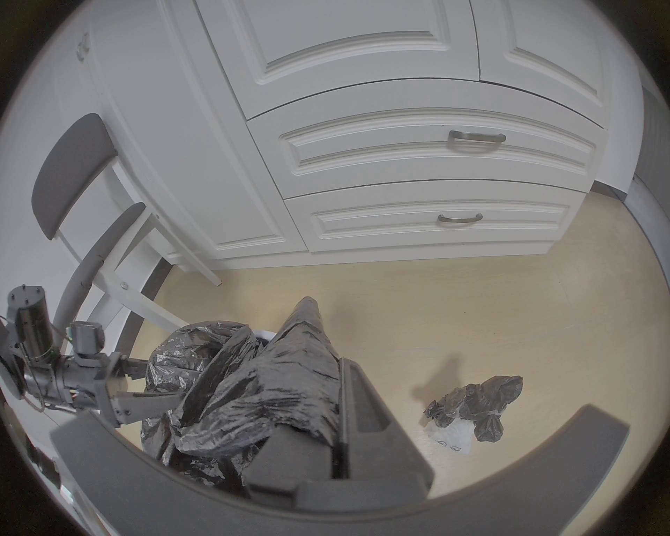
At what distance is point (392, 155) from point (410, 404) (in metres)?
0.488

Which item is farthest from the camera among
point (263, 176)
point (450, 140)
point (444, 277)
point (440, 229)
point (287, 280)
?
point (287, 280)

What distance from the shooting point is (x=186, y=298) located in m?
0.685

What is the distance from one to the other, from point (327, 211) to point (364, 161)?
5.67 inches

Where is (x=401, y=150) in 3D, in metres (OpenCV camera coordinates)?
(0.117, -0.207, 0.270)

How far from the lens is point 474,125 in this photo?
200mm

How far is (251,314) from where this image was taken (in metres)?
0.547

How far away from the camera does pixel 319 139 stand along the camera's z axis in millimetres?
274

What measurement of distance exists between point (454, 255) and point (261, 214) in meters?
0.553

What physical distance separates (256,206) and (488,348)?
2.146 ft

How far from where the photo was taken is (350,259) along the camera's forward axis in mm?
550

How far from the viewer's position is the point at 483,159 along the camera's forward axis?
0.240 m

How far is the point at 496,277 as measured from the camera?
40.5 cm

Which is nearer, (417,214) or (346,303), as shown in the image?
(417,214)

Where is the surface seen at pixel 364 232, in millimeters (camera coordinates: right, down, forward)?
(75, -91, 443)

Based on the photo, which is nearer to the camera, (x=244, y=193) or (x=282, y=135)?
(x=282, y=135)

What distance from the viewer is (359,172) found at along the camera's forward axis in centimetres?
31.7

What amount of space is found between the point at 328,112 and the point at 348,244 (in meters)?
0.313

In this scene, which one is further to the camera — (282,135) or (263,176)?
(263,176)

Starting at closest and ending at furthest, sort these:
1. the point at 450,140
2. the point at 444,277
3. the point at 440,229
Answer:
the point at 450,140 → the point at 440,229 → the point at 444,277

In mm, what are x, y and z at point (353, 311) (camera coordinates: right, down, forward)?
(52, 113, 471)

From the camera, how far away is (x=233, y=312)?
1.869 feet

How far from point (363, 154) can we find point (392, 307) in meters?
0.359
